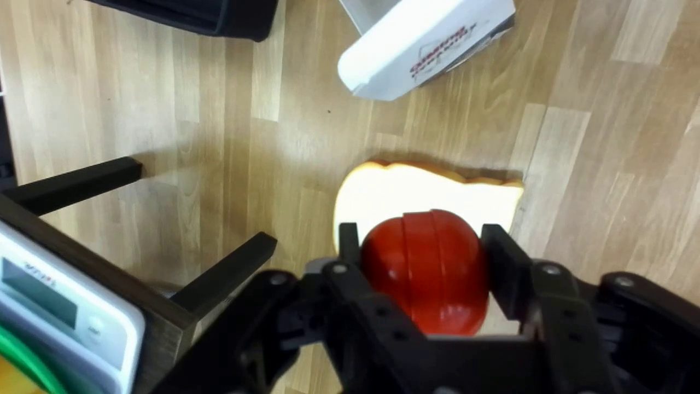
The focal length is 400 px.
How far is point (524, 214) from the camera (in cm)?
29.5
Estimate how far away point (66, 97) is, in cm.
41.3
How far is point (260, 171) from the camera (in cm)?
35.4
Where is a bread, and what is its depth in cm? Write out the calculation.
Pixel: (416, 191)
Edges: (334, 207), (523, 188)
Size in pixels = sqrt((523 - 334)^2 + (207 - 188)^2) = 190 px
Actual size: about 13.7 cm
Distance from the camera = focal length * actual size / size in pixels = 400 * 13.7 / 190 = 28.8 cm
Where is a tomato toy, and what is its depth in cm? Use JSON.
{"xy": [426, 268], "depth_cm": 13.9}
